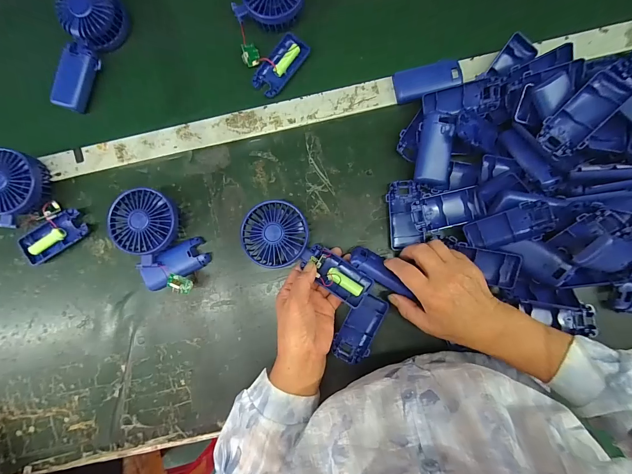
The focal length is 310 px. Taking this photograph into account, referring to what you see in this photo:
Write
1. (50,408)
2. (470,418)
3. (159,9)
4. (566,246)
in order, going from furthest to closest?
(159,9)
(50,408)
(566,246)
(470,418)

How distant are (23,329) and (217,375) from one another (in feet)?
0.936

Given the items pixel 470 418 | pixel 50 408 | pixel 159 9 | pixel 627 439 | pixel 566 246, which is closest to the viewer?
pixel 470 418

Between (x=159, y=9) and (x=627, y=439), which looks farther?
(x=159, y=9)

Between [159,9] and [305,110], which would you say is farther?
[159,9]

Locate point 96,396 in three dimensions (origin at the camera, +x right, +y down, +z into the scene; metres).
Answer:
(-0.308, 0.224, 0.429)

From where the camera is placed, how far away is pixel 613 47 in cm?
40.6

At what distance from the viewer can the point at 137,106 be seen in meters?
0.583

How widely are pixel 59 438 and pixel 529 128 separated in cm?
74.7

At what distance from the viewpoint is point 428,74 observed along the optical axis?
419 mm

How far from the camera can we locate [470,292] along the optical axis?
339 millimetres

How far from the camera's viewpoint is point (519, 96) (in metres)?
0.377

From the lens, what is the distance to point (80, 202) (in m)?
0.439

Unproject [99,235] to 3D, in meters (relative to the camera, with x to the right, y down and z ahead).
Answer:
(-0.311, -0.002, 0.441)

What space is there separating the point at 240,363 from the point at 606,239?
0.455 metres

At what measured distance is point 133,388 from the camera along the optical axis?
1.395 feet

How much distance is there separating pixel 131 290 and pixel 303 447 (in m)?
0.319

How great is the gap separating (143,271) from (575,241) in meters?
0.546

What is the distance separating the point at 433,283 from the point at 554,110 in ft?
0.814

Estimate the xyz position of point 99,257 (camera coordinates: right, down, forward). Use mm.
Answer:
(-311, 29, 439)

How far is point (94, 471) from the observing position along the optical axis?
1.816ft

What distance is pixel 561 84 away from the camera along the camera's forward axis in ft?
1.150
